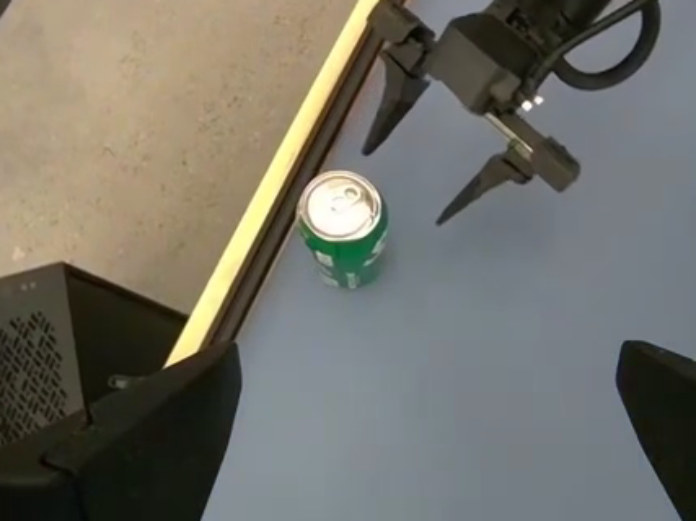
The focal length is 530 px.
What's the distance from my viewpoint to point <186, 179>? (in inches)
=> I'd say 57.0 in.
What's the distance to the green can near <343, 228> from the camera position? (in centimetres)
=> Somewhere near 37.4 cm.
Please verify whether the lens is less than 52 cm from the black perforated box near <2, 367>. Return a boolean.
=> false
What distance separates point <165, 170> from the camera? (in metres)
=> Roughly 1.460 m.
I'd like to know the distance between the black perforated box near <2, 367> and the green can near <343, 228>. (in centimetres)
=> Best guess: 64.2 cm.
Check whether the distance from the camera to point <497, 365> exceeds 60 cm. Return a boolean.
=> false
